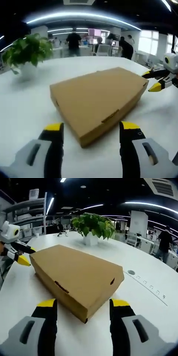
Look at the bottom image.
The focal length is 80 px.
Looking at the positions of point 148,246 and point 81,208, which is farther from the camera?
point 81,208

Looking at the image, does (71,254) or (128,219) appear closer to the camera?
(71,254)

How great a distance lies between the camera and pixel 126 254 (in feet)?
1.826

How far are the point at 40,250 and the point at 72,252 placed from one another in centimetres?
14.2

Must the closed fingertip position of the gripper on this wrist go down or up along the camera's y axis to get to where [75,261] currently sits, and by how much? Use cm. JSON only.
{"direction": "up", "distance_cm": 6.6}

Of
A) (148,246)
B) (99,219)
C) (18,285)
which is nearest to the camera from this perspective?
(18,285)

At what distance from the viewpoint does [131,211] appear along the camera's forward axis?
3886 mm

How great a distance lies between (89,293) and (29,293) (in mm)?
216

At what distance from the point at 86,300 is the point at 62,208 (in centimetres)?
701.2

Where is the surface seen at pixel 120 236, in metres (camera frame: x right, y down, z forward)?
(2.018, -1.896, 4.430)

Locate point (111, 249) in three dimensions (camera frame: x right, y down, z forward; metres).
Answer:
(0.194, -0.148, 0.632)

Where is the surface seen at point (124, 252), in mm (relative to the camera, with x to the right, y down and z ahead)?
(303, -121, 603)

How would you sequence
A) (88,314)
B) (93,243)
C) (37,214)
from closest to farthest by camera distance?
(88,314)
(93,243)
(37,214)

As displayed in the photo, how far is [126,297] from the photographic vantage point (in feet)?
0.714

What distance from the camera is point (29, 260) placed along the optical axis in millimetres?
383

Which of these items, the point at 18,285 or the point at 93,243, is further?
the point at 93,243

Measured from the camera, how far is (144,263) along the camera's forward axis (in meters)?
0.446

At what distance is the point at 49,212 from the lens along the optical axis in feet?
15.731

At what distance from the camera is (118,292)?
0.238 m

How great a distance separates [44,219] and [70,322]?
2269mm

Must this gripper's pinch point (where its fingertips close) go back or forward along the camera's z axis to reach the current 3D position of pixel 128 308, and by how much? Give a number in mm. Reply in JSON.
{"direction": "back", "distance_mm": 57}

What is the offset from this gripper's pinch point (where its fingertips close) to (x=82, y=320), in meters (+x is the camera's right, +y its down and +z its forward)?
(-0.012, 0.064, 0.013)

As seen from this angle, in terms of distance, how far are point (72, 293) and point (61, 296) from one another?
48 millimetres

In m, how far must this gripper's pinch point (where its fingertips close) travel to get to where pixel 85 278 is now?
0.037

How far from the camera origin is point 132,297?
0.711 feet

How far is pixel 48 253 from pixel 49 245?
50.4 centimetres

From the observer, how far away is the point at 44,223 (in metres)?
1.617
